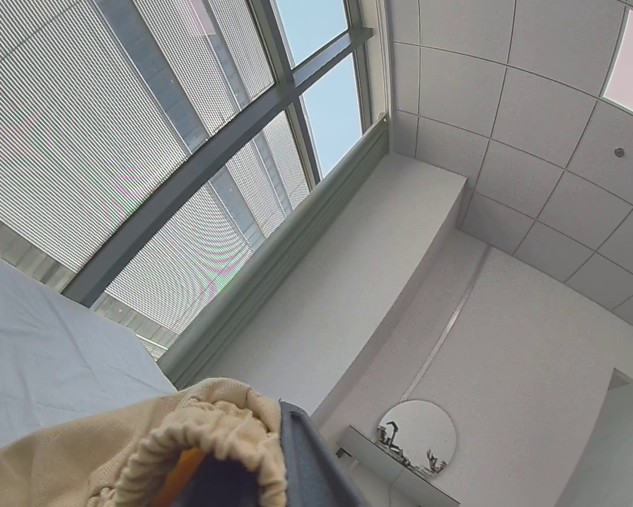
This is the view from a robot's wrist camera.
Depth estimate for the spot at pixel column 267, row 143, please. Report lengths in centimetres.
173.1 cm
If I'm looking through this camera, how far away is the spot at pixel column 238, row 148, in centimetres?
148.4 cm
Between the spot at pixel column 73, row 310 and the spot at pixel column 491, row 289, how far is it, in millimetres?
3208 mm
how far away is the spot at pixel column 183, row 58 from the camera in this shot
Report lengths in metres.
1.118 m
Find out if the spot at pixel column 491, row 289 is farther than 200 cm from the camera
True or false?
True
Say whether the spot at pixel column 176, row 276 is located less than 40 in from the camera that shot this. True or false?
False
